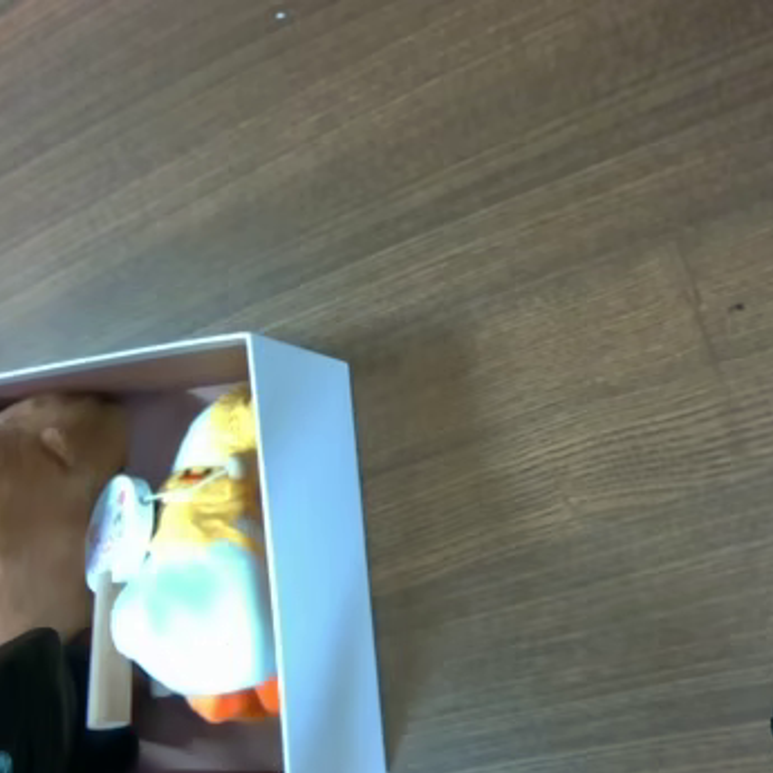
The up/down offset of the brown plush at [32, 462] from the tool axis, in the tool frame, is 0.073 m down.
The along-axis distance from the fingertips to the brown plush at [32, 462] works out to 0.183 m.
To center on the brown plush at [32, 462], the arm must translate left.
